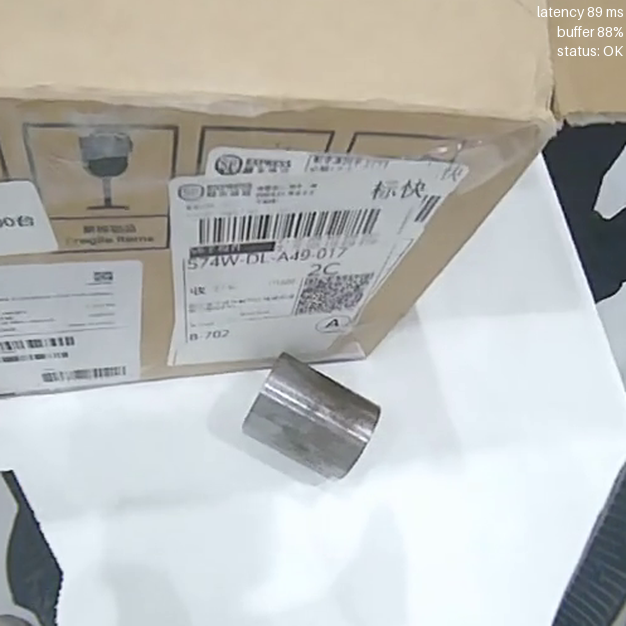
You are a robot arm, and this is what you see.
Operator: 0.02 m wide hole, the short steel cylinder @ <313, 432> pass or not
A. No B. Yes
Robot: A. No
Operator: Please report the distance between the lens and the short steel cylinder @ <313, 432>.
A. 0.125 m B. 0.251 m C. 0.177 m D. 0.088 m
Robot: B. 0.251 m
